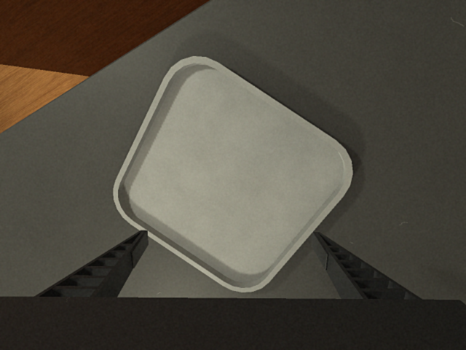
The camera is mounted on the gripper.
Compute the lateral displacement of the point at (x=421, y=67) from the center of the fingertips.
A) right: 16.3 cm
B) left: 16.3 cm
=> A
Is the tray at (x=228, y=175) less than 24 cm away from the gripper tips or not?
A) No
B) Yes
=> B
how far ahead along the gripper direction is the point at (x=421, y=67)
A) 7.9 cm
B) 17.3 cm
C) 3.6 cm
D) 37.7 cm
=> A
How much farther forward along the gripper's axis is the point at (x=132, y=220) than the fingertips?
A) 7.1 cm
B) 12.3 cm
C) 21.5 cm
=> B
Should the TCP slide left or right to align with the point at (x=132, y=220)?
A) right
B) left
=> B
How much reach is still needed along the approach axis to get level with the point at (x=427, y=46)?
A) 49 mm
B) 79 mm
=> B
